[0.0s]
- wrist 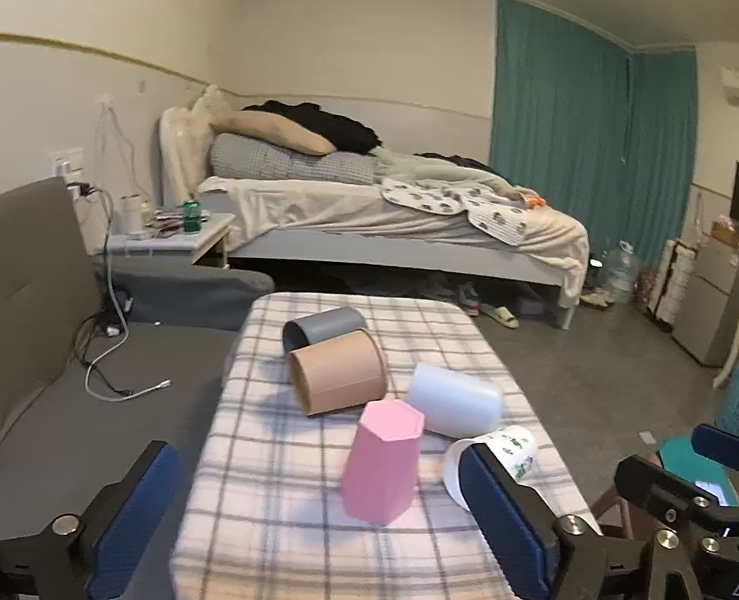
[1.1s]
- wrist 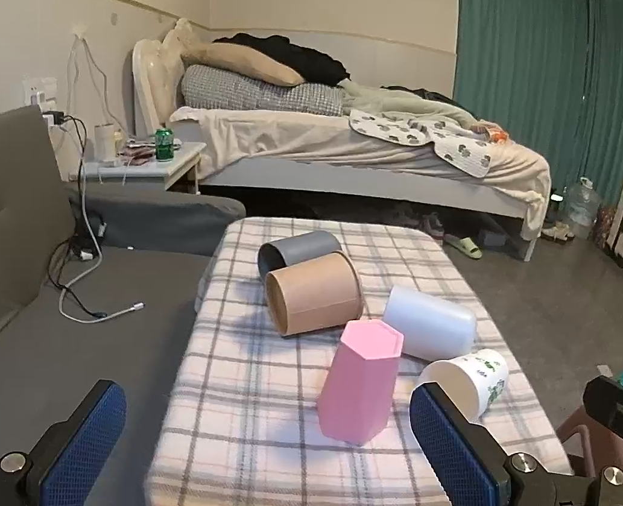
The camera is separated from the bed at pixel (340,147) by 1.67 m.
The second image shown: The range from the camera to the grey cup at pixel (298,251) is 0.47 m.
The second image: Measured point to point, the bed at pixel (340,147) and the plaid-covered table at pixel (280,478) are 1.57 m apart.
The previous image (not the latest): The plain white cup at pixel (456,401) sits 0.38 m from the camera.
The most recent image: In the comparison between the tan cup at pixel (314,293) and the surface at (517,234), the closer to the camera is the tan cup at pixel (314,293).
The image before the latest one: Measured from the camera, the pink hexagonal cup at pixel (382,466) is 0.27 m away.
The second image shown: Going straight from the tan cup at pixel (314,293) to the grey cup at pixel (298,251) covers 0.09 m.
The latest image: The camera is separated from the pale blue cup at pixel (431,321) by 0.37 m.
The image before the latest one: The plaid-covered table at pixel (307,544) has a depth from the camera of 0.26 m.
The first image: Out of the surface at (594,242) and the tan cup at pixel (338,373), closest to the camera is the tan cup at pixel (338,373).
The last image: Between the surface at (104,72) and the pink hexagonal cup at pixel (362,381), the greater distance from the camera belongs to the surface at (104,72).
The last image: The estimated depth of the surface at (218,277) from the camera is 0.51 m.
